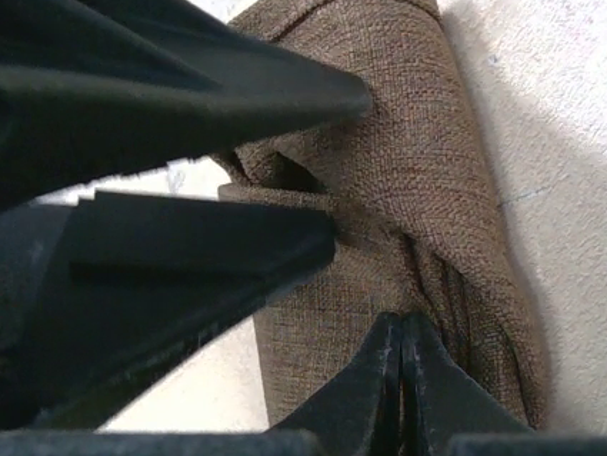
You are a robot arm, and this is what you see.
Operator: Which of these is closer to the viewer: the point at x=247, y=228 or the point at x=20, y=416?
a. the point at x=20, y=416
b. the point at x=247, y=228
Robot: a.
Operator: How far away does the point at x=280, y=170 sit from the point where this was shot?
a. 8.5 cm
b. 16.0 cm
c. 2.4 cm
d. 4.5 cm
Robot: b.
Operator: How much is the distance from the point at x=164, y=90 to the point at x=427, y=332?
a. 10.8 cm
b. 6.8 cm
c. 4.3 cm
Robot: b.
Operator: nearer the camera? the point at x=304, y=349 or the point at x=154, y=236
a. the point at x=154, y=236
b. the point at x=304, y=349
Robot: a.
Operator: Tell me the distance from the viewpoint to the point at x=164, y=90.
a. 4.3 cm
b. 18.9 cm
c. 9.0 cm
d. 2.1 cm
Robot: c.
